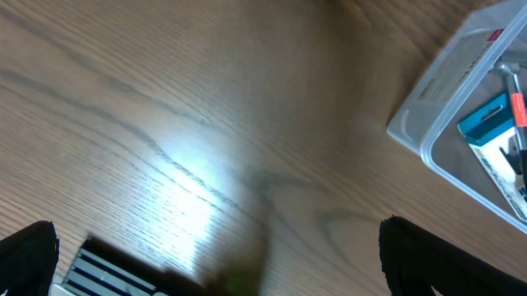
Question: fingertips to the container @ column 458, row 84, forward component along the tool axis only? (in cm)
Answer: 18.4 centimeters

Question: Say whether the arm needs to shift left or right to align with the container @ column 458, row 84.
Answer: Right

